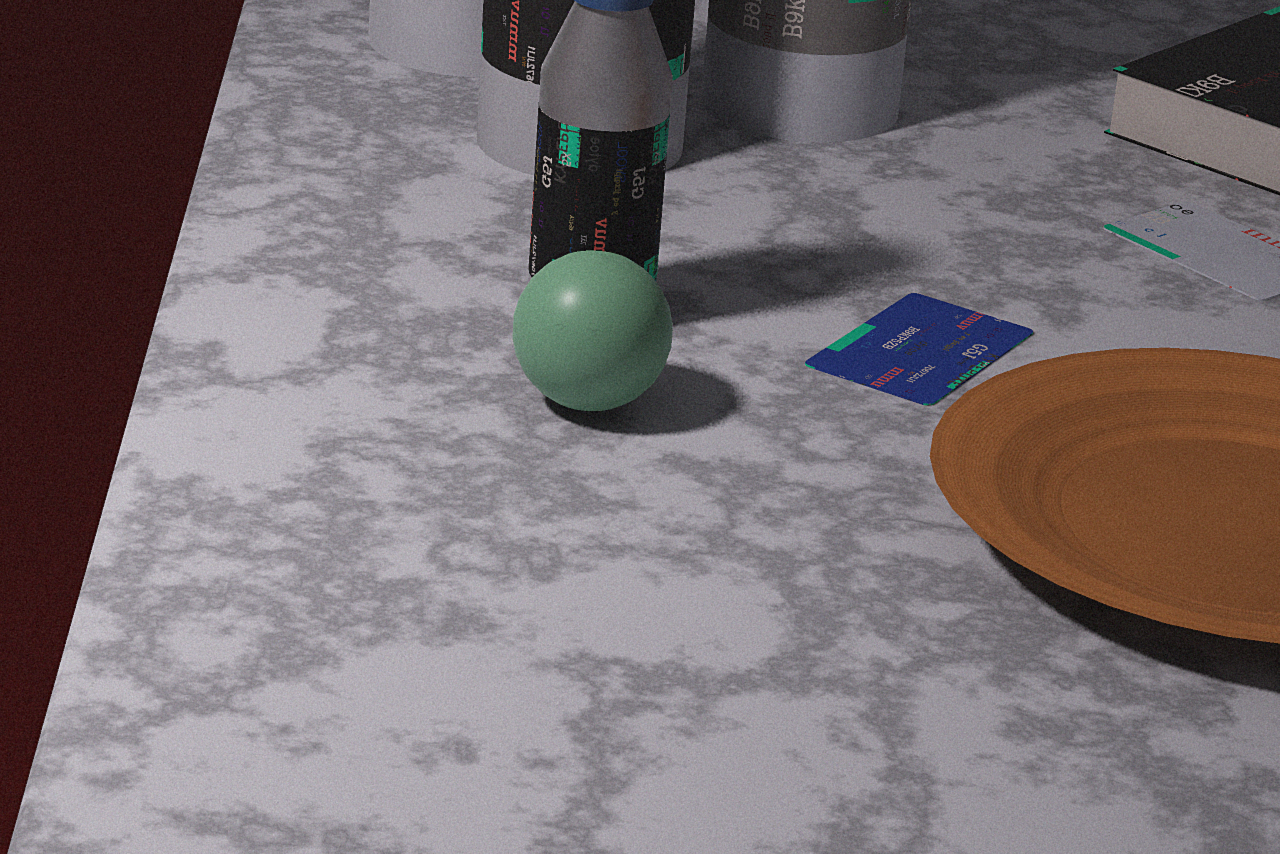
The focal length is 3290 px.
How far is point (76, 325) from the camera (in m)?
2.941
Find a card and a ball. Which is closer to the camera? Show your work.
Card: at (1208, 246), depth ≈ 134.8 cm
Ball: at (592, 330), depth ≈ 113.7 cm
Compare the depths: 113.7 < 134.8
Closer: ball
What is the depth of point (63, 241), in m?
3.104
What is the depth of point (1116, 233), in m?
1.353
